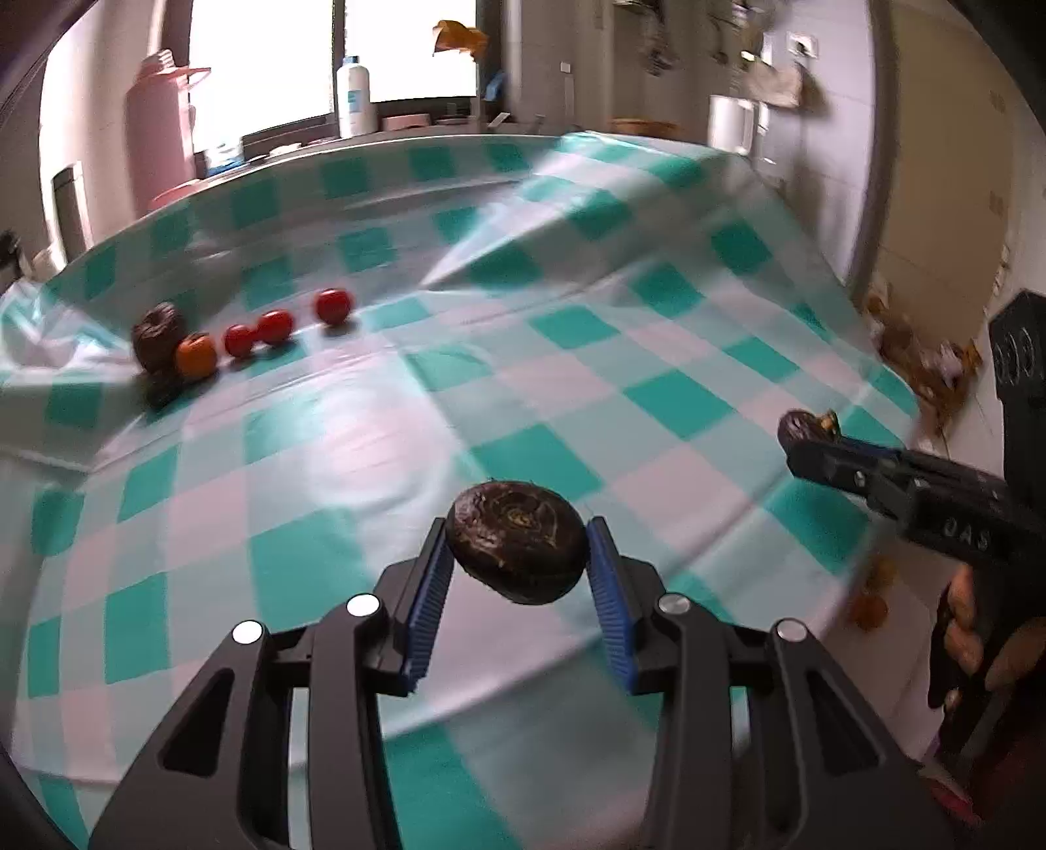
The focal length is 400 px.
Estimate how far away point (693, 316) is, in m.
0.325
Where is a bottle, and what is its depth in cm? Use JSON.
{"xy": [357, 119], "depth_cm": 75.4}
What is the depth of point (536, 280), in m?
0.366
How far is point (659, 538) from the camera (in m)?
0.163
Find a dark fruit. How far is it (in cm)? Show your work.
Location: (514, 535)
Edges: (456, 498), (579, 576)
Apparent size = sqrt((579 - 456)**2 + (576 - 498)**2) = 146 px
Actual size ~ 4.0 cm
Depth = focal length * actual size / apparent size = 400 * 4.0 / 146 = 11.0 cm
